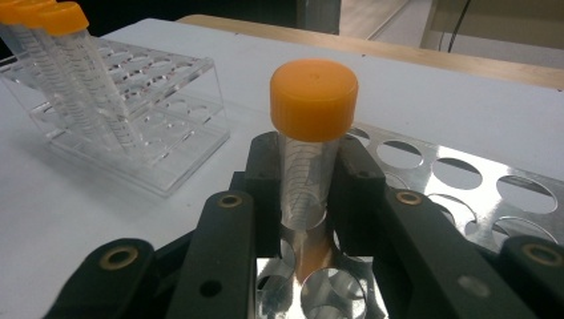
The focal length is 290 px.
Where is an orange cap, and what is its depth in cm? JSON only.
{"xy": [314, 84], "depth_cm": 5.8}
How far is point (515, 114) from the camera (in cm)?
26.1
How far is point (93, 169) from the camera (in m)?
0.238
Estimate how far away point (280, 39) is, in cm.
47.3
